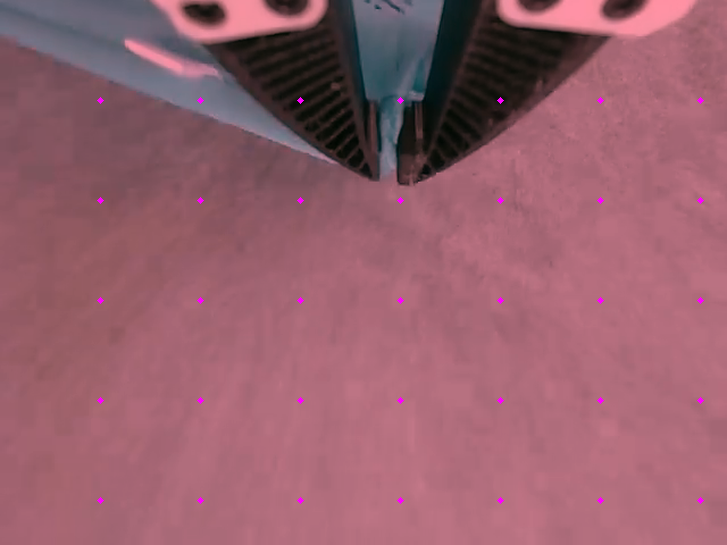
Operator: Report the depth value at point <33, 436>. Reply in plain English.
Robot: The z-distance from the camera to point <33, 436> is 242 mm.
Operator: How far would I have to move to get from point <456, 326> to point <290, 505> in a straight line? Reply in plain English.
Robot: The actual distance between point <456, 326> and point <290, 505> is close to 113 mm.
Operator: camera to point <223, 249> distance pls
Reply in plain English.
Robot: The camera is separated from point <223, 249> by 249 mm.
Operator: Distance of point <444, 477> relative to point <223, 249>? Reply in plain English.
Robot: The segment joining point <223, 249> and point <444, 477> has a length of 150 mm.
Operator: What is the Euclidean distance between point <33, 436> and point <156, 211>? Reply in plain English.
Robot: The estimated distance from point <156, 211> to point <33, 436> is 119 mm.
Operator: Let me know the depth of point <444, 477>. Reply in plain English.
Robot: From where the picture was taken, point <444, 477> is about 241 mm away.
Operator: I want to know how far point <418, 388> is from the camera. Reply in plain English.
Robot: The distance between the lens and point <418, 388> is 244 mm.
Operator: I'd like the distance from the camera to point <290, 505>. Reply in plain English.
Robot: From where the picture was taken, point <290, 505> is about 239 mm away.
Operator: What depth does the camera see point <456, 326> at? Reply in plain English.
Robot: Measured from the camera, point <456, 326> is 247 mm away.
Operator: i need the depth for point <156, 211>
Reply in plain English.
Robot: From the lens, point <156, 211> is about 250 mm away.
